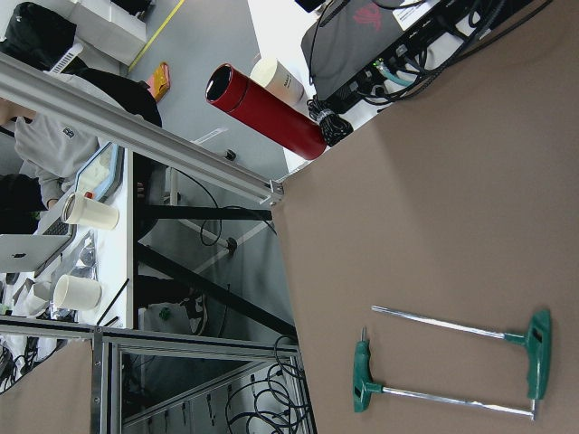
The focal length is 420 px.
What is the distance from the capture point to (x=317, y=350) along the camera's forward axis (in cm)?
55.1

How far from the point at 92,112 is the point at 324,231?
32.9cm

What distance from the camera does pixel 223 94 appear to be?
59.2 centimetres

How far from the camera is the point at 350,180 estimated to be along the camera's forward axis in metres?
0.60

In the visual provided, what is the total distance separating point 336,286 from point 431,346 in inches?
5.85

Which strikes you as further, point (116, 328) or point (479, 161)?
point (116, 328)

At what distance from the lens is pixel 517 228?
16.83 inches

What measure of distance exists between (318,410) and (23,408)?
1.05m

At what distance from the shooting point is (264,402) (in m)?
1.51

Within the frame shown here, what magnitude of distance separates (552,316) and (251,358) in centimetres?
106.9

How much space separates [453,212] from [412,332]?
0.467 ft

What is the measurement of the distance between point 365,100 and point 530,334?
0.39 metres

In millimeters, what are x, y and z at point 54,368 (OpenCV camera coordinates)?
(-613, 389, 1093)

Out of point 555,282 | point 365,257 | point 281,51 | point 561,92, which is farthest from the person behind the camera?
point 281,51

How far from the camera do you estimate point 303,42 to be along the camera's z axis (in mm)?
742

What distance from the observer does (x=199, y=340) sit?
1.19 m

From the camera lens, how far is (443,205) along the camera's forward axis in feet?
1.60

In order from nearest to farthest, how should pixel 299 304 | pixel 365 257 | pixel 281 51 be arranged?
pixel 365 257 < pixel 299 304 < pixel 281 51

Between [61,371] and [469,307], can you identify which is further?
[61,371]

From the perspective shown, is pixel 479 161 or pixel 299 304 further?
pixel 299 304

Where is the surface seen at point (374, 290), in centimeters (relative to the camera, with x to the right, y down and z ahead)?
(10.4, 8.8, 52.1)

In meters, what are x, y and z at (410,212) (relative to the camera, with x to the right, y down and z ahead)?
(0.148, -0.009, 0.518)

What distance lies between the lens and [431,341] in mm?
454
